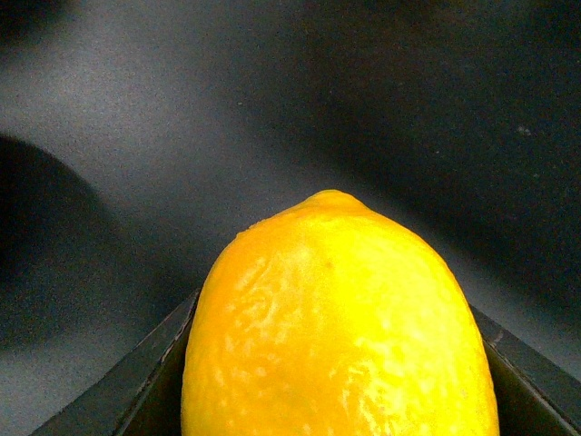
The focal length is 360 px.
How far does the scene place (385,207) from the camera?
0.410ft

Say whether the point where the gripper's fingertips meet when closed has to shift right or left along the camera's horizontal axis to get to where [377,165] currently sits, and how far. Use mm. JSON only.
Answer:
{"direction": "right", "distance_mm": 23}

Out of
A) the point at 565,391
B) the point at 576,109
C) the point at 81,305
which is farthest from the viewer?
the point at 576,109

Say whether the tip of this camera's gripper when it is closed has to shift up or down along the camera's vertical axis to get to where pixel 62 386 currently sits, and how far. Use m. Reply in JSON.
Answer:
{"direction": "down", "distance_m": 0.027}

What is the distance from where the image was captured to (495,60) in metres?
0.140

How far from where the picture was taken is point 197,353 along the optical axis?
0.069 meters

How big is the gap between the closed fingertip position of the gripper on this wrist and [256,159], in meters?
0.056

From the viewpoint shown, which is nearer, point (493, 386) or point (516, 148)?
point (493, 386)

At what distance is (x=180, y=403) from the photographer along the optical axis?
75mm

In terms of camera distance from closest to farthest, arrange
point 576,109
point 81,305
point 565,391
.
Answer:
point 565,391, point 81,305, point 576,109

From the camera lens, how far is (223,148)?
0.128 meters

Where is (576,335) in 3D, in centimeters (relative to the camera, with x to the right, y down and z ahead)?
(9.3, 3.7, 11.7)

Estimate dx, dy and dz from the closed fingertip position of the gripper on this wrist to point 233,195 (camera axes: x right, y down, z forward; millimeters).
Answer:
(-27, -32, 24)

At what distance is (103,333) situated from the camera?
0.112 m

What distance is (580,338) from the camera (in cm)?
11.7

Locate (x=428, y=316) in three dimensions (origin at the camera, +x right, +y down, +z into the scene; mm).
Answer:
(24, 17, 64)

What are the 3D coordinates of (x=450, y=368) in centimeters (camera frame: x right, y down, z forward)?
(2.7, 2.5, 6.1)

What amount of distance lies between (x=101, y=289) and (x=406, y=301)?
9.6 cm

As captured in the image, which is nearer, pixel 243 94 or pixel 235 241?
pixel 235 241

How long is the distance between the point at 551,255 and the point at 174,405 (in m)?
0.126

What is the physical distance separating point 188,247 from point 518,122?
12.9 cm

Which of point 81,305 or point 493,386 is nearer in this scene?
point 493,386

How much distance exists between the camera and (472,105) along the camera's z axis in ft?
0.443

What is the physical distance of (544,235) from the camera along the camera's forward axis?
4.90 inches

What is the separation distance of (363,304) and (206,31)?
125 mm

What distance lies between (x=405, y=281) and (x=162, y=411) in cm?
5.3

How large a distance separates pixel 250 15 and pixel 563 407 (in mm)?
151
